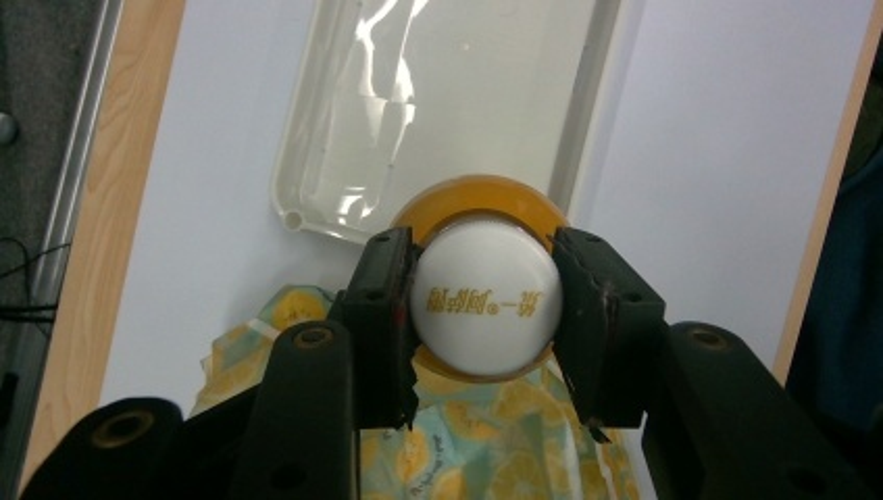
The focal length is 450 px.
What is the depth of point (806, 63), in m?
0.306
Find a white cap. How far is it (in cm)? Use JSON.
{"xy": [486, 292], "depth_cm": 9.2}
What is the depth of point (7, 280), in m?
1.122
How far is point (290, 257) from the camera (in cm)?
35.6
